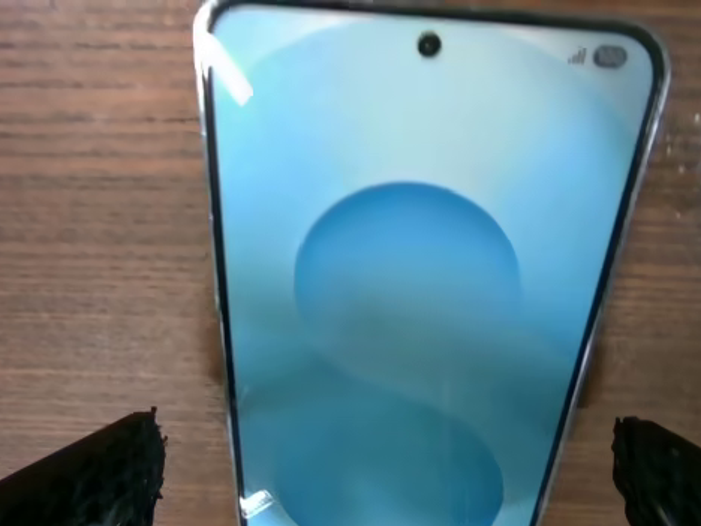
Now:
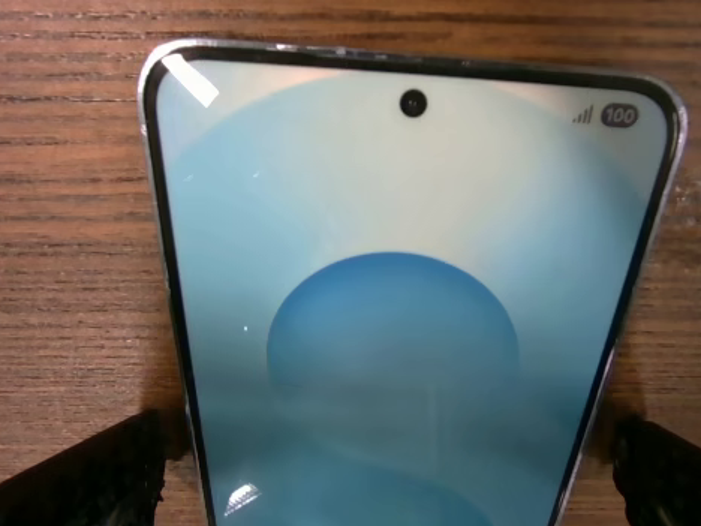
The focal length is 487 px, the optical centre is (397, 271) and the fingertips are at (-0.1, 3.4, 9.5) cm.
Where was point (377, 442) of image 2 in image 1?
[388, 370]
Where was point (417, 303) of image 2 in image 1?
[427, 234]
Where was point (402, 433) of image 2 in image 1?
[411, 363]
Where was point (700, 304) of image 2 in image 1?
[692, 249]
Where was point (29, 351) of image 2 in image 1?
[84, 280]
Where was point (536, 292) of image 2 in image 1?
[537, 228]
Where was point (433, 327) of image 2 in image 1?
[442, 258]
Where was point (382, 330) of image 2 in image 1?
[396, 259]
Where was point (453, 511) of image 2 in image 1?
[458, 440]
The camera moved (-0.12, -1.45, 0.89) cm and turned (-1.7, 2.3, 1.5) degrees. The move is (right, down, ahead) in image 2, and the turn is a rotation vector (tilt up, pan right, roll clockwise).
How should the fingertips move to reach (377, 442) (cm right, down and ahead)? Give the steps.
Match in image 1: (388, 370)
Lens distortion: small
Without the rotation = (388, 370) rotated by (1.7, -2.3, -1.5) degrees = (371, 356)
Parallax in y = 356 - 442 = -86 px
Pixels from centre = 356 - 271 = 85 px
Depth = (focal length * move down - pixels from centre * move ahead) / parallax = (487 * (-1.45) - 85 * 0.89) / (-86) = (-706.15 - 75.65) / (-86) = -781.8 / (-86) = 9.1 cm
Right of the camera = (x - centre x) * depth / focal length = (377 - 397) * 9.1 / 487 = -0.4 cm
Down from the camera = (y - centre y) * depth / focal length = (442 - 271) * 9.1 / 487 = 3.2 cm
Offset = (right, down, depth) - fingertips = (-0.4, 3.2, 9.1) - (-0.1, 3.4, 9.5) = (-0.3, -0.2, -0.4) cm
Between the fingers? yes
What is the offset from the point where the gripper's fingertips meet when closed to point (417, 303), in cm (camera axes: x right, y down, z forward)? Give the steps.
Match in image 1: (427, 234)
Lens distortion: small
Without the rotation = (427, 234) rotated by (1.7, -2.3, -1.5) degrees = (406, 219)
Parallax in y = 219 - 303 = -84 px
Pixels from centre = 219 - 271 = -52 px
Depth = (focal length * move down - pixels from centre * move ahead) / parallax = (487 * (-1.45) - (-52) * 0.89) / (-84) = (-706.15 - (-46.28)) / (-84) = -659.87 / (-84) = 7.9 cm
Right of the camera = (x - centre x) * depth / focal length = (417 - 397) * 7.9 / 487 = 0.3 cm
Down from the camera = (y - centre y) * depth / focal length = (303 - 271) * 7.9 / 487 = 0.5 cm
Offset = (right, down, depth) - fingertips = (0.3, 0.5, 7.9) - (-0.1, 3.4, 9.5) = (0.4, -2.9, -1.6) cm
Between the fingers? no
